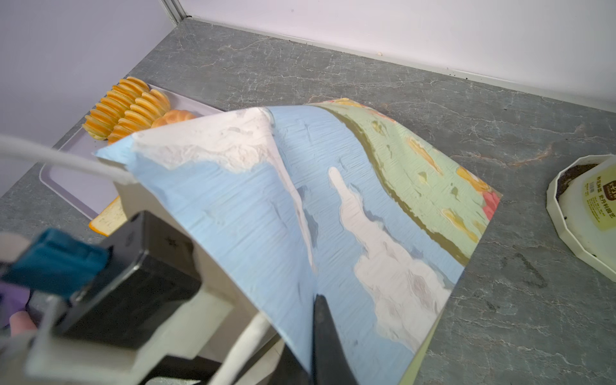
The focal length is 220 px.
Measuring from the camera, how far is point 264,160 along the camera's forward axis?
95mm

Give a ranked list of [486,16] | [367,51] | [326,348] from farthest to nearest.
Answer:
[367,51] → [486,16] → [326,348]

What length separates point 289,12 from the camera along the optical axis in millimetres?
500

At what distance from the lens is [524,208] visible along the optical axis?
302mm

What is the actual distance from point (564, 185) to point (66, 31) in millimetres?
953

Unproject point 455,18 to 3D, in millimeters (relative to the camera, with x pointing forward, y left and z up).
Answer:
(372, -249, 267)

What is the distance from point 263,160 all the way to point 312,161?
0.05 meters

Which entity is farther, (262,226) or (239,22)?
(239,22)

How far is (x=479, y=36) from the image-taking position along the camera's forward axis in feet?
1.23

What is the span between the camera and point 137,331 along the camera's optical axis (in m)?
0.07

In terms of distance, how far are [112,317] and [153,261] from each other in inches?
0.73

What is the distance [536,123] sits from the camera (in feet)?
1.15

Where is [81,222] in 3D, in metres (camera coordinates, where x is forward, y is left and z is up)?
(0.384, 0.409, -0.064)

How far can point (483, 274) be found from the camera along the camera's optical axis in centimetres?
27.5

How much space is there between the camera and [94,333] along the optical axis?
0.06 metres

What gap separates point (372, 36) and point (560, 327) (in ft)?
1.69

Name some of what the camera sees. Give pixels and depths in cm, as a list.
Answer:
- paper bag (233,206): 8.0 cm

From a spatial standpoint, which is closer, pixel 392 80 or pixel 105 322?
pixel 105 322
